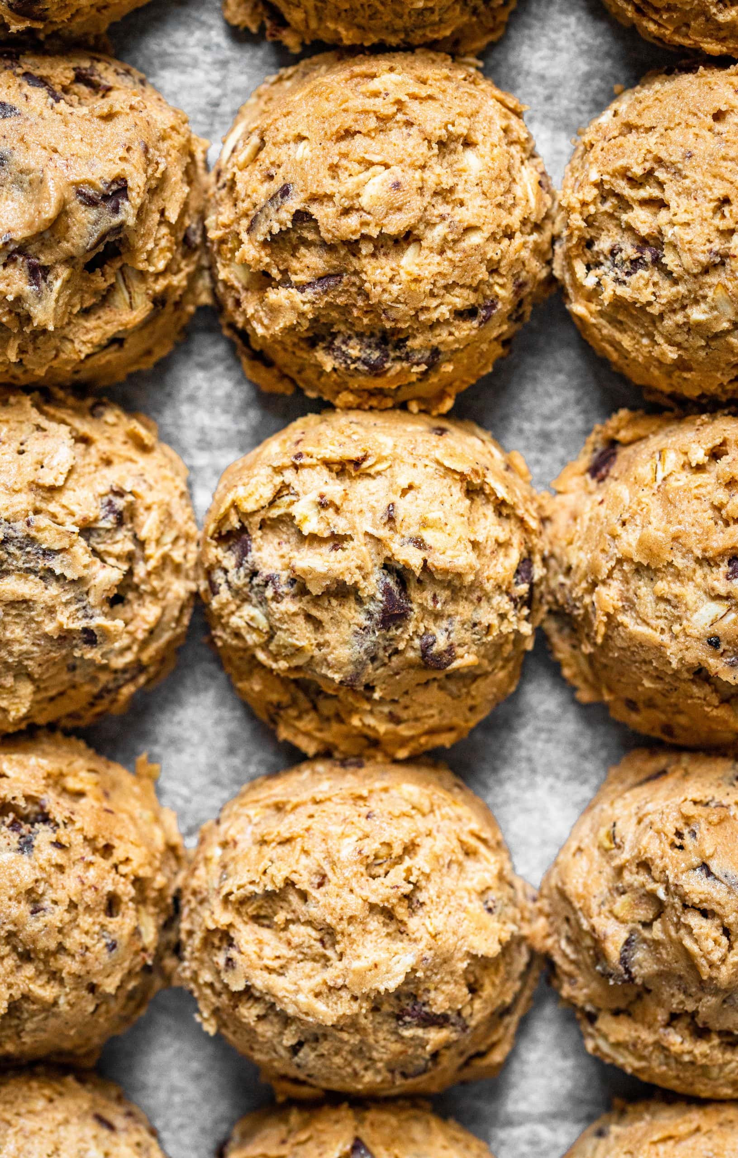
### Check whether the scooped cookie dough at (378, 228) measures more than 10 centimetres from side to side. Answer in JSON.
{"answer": false}

